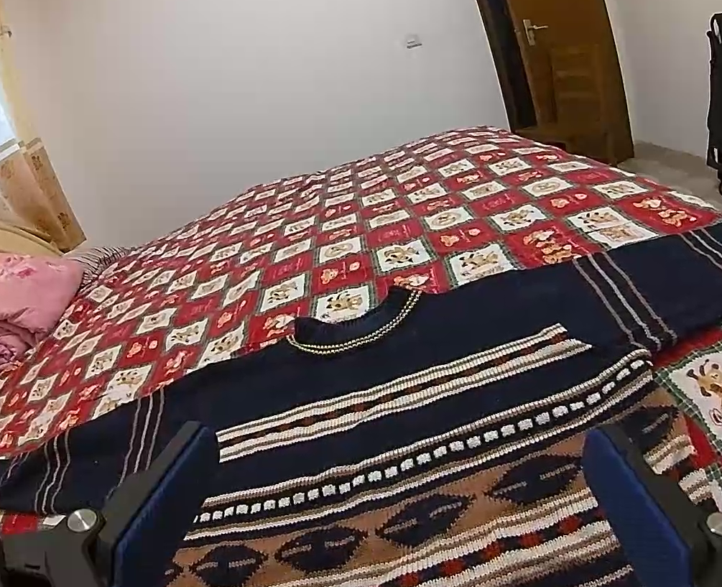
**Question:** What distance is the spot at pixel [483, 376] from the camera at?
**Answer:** around 0.35 meters

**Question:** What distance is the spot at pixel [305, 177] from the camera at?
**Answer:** around 1.58 meters

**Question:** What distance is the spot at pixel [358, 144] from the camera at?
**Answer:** around 2.36 meters

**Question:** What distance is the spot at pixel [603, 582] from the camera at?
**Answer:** around 0.17 meters

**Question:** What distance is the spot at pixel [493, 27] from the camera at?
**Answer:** around 2.13 meters

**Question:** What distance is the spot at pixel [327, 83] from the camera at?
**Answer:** around 2.21 meters

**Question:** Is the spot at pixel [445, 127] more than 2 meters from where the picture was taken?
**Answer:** yes

